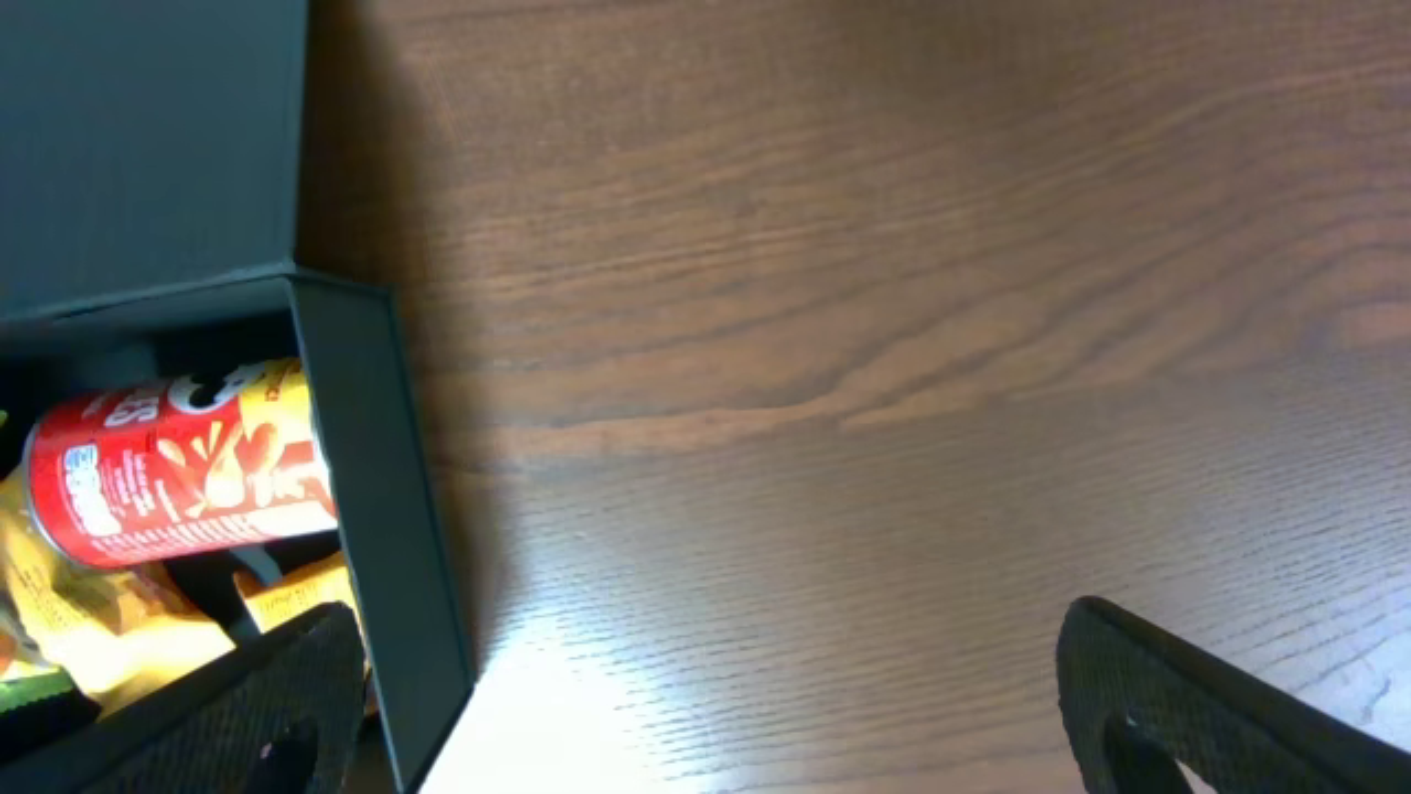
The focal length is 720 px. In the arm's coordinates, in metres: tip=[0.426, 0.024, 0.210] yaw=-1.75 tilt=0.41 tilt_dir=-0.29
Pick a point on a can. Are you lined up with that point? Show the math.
Can: pixel (173, 464)
Spot straight below the gripper: (678, 464)
Gap right in the picture ≈ -0.156 m
Gap up in the picture ≈ 0.011 m
Picture right, in the arm's axes = (cos(yaw), sin(yaw)) = (cos(-1.75), sin(-1.75)) = (-0.178, -0.984)
Picture up, in the arm's axes = (-sin(yaw), cos(yaw)) = (0.984, -0.178)
Move = gap right * picture right + gap up * picture up = -0.156 * (-0.178, -0.984) + 0.011 * (0.984, -0.178) = (0.039, 0.152) m
Goal = tip + move = (0.426, 0.024) + (0.039, 0.152) = (0.465, 0.176) m
Distance to move = sqrt(0.039^2 + 0.152^2) = 0.157 m
Lined up (within 0.02 m)? 0.157 >= 0.02, so no
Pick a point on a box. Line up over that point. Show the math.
Box: pixel (155, 287)
Spot straight below the gripper: (678, 464)
Gap right in the picture ≈ -0.158 m
Gap up in the picture ≈ 0.065 m
Picture right, in the arm's axes = (cos(yaw), sin(yaw)) = (cos(-1.75), sin(-1.75)) = (-0.178, -0.984)
Picture up, in the arm's axes = (-sin(yaw), cos(yaw)) = (0.984, -0.178)
Move = gap right * picture right + gap up * picture up = -0.158 * (-0.178, -0.984) + 0.065 * (0.984, -0.178) = (0.092, 0.144) m
Goal = tip + move = (0.426, 0.024) + (0.092, 0.144) = (0.518, 0.168) m
Distance to move = sqrt(0.092^2 + 0.144^2) = 0.171 m
Already lined up (within 0.02 m)? 0.171 >= 0.02, so no
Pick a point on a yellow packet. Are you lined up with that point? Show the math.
Yellow packet: pixel (115, 627)
Spot straight below the gripper: (678, 464)
Gap right in the picture ≈ -0.205 m
Gap up in the picture ≈ -0.052 m
Picture right, in the arm's axes = (cos(yaw), sin(yaw)) = (cos(-1.75), sin(-1.75)) = (-0.178, -0.984)
Picture up, in the arm's axes = (-sin(yaw), cos(yaw)) = (0.984, -0.178)
Move = gap right * picture right + gap up * picture up = -0.205 * (-0.178, -0.984) + (-0.052) * (0.984, -0.178) = (-0.015, 0.211) m
Goal = tip + move = (0.426, 0.024) + (-0.015, 0.211) = (0.411, 0.235) m
Distance to move = sqrt((-0.015)^2 + 0.211^2) = 0.212 m
Lined up (within 0.02 m)? 0.212 >= 0.02, so no
